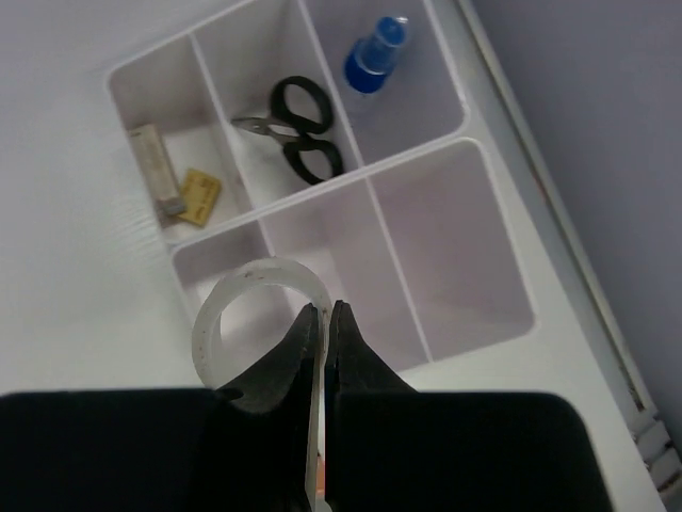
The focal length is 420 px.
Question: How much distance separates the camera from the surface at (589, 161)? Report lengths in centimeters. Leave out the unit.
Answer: 35.0

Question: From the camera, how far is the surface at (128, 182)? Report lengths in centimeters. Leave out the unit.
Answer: 27.2

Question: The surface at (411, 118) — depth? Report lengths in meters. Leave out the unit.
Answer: 0.216

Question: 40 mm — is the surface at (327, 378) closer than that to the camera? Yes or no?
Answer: No.

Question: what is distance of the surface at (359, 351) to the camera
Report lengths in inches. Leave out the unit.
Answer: 3.9

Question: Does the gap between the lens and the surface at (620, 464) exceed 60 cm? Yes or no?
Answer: No.

